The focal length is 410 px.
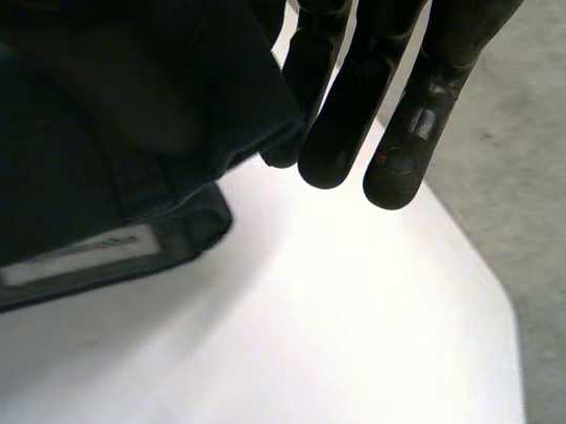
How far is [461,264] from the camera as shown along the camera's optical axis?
573mm

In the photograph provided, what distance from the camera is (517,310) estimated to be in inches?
25.65

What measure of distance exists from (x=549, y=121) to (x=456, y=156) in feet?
0.396

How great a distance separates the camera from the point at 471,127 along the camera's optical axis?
1.909 ft

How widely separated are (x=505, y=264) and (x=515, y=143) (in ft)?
0.611

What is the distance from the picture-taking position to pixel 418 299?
45.1cm

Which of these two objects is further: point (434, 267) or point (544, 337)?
point (544, 337)

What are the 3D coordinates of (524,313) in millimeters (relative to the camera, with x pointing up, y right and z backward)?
(-155, 372, -649)

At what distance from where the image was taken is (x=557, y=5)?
1.619 ft

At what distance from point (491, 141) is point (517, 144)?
0.032m

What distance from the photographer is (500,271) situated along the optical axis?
2.100ft

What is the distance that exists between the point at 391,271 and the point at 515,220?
0.282 m

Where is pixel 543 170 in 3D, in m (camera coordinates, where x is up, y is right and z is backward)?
(0.057, 0.353, -0.565)

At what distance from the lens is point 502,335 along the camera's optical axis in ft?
1.851

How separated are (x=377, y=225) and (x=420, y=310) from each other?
0.329 feet

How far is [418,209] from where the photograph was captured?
1.833 ft

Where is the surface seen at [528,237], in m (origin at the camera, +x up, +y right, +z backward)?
(-0.036, 0.355, -0.605)

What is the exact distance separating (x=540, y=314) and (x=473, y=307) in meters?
0.183

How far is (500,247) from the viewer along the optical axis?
62.7 centimetres
